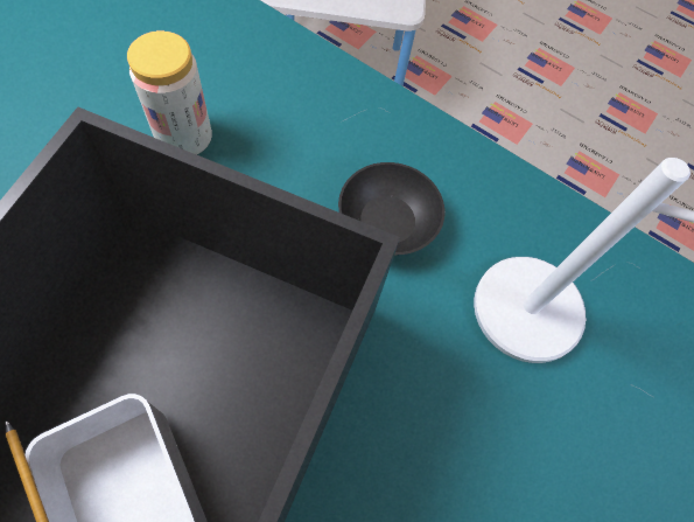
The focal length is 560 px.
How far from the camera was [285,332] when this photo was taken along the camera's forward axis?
1.911 ft

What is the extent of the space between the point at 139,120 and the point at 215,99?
9.7 cm

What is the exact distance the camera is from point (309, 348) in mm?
577

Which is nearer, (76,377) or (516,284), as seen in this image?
(76,377)

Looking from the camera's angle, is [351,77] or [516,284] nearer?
[516,284]

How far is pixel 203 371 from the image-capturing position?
0.558 metres

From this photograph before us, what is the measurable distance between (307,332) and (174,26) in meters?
0.470

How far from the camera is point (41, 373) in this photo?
546 millimetres

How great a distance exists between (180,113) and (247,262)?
0.568 feet

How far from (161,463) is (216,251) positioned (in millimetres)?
222

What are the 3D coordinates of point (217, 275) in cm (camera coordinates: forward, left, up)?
(60.4, 14.0, -1.5)

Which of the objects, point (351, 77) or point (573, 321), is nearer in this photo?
point (573, 321)

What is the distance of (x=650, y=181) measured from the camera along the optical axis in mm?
386

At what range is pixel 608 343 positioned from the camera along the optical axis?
1.993 ft

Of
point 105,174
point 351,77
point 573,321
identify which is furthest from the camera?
point 351,77

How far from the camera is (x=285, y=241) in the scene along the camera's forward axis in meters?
0.518

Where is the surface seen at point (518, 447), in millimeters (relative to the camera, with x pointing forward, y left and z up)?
(553, -169, -185)

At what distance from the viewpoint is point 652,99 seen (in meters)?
1.987

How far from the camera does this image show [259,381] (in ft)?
1.833

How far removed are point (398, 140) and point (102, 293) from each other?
39.0cm

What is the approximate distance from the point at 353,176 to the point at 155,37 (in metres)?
0.250

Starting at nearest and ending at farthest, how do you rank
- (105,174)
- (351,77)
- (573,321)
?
(105,174) → (573,321) → (351,77)

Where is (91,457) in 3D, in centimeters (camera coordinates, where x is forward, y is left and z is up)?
(51.4, 23.7, -18.2)
